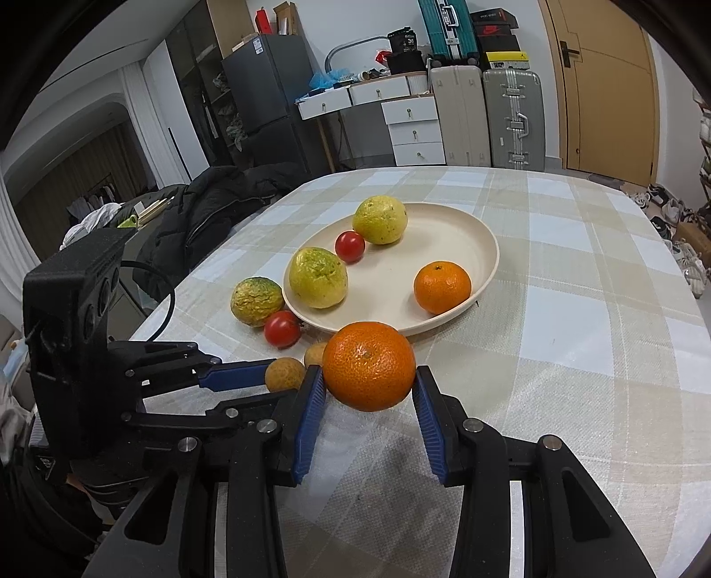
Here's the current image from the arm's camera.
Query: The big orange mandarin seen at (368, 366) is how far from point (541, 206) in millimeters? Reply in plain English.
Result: They're about 365 mm apart.
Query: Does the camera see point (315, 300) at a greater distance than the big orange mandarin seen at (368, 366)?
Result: yes
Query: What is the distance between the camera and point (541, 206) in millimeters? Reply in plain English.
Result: Point (541, 206) sits about 317 mm away.
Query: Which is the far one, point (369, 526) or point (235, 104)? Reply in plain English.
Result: point (235, 104)
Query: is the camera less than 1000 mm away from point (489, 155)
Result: no
